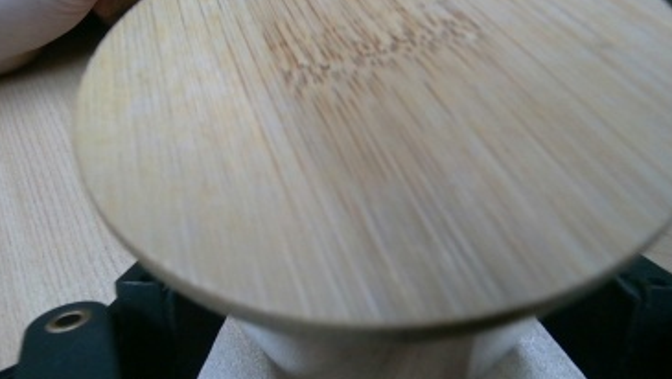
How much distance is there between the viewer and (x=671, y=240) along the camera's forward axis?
118mm

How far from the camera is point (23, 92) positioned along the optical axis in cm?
19.0

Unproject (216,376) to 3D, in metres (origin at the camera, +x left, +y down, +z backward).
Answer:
(0.032, 0.051, -0.108)

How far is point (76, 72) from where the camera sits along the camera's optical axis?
19.6 cm

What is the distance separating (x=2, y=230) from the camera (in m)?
0.14

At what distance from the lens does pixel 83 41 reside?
211 millimetres

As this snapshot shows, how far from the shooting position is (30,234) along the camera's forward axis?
0.466ft

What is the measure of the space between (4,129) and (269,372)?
162 millimetres

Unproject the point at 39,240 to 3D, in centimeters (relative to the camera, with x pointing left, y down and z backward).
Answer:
(10.3, 1.8, -14.0)

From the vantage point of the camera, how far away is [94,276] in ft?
0.42

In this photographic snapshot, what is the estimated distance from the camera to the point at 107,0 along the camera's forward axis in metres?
0.20

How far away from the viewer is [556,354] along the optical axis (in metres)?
0.10

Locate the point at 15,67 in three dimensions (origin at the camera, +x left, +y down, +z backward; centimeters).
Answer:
(15.4, -5.9, -19.6)
